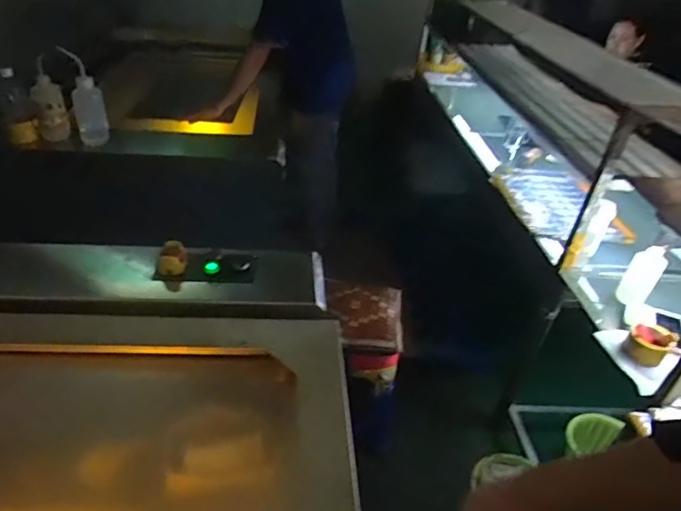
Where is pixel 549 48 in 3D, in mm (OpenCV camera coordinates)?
(672, -669, 1702)

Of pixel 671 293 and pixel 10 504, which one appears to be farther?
pixel 671 293

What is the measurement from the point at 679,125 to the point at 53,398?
1484mm

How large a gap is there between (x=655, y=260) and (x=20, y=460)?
1.595 m

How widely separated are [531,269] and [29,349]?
1450 mm

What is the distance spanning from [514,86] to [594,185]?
2.604 ft

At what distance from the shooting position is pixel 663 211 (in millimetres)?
1230

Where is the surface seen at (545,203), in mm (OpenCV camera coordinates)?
(769, -195, 1978)

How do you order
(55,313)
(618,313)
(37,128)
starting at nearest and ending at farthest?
(55,313), (37,128), (618,313)

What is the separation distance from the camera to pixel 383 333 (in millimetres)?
1629

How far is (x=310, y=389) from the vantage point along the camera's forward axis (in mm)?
772

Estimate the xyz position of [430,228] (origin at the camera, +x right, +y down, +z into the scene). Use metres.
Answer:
(0.322, -0.098, 1.862)

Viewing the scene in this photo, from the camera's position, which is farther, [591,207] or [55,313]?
[591,207]

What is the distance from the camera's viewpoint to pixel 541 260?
171.1cm

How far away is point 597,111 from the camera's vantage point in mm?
1837

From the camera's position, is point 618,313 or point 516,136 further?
point 516,136

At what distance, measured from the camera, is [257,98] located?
1983mm

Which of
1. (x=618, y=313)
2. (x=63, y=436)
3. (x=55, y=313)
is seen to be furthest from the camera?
(x=618, y=313)

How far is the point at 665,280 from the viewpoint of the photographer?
162.9cm

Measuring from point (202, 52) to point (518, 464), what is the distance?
6.954 ft

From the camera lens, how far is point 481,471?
5.237 ft

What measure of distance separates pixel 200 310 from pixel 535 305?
4.170 feet

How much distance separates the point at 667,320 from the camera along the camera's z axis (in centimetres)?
143.3
